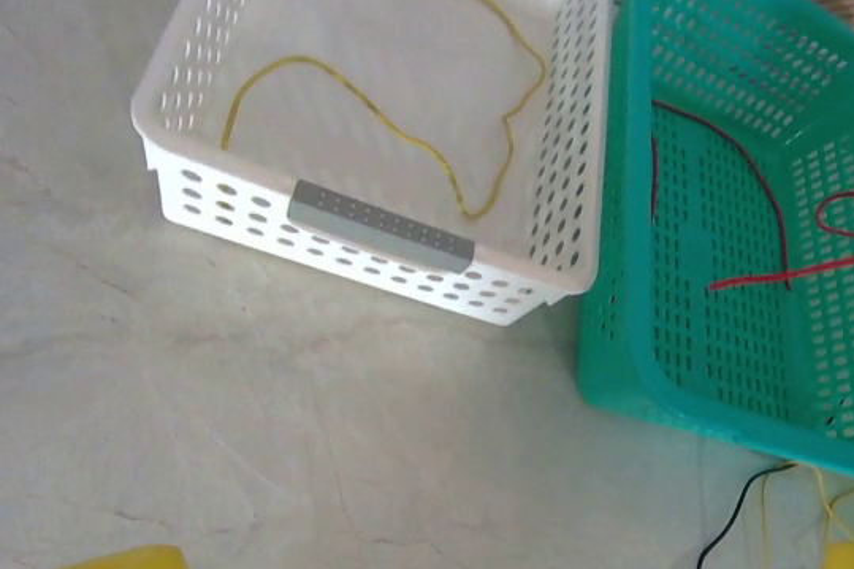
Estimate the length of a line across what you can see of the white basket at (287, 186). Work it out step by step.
Physical span: about 21.9 cm
Opposite edges: (144, 142), (604, 142)
Span in pixels = 604 - 144 = 460 px
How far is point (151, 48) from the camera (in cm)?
33.2
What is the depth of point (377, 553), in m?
0.30
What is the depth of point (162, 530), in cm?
26.2
